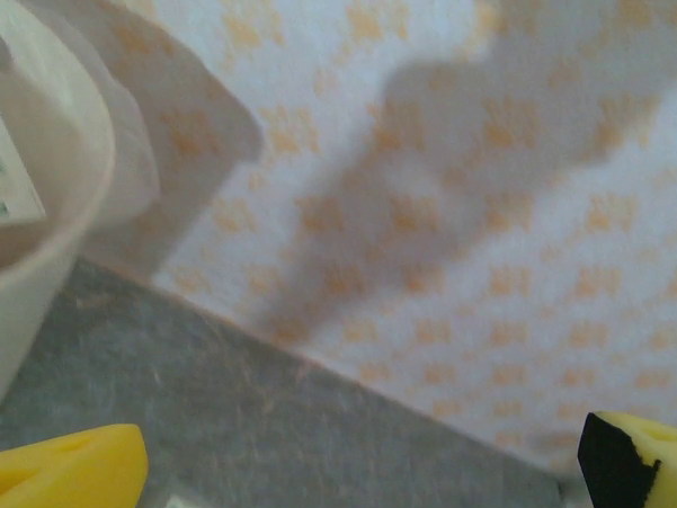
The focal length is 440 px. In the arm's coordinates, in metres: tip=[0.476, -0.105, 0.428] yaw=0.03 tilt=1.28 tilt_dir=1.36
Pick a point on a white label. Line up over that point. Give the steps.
White label: at (20, 205)
Going straight down, the gripper lands: below the picture
Offset right in the picture ≈ -0.121 m
Offset up in the picture ≈ 0.181 m
Picture right, in the arm's axes = (cos(yaw), sin(yaw)) = (cos(0.03), sin(0.03)) = (1.000, 0.030)
Picture up, in the arm's axes = (-sin(yaw), cos(yaw)) = (-0.030, 1.000)
Move = offset right × picture right + offset up × picture up = -0.121 × (1.000, 0.030) + 0.181 × (-0.030, 1.000) = (-0.126, 0.177) m
Target = tip + move = (0.476, -0.105) + (-0.126, 0.177) = (0.350, 0.072) m
Length of the move = √((-0.126)² + 0.177²) = 0.217 m
Lined up to begin with (within 0.02 m)? 0.217 ≥ 0.02, so no
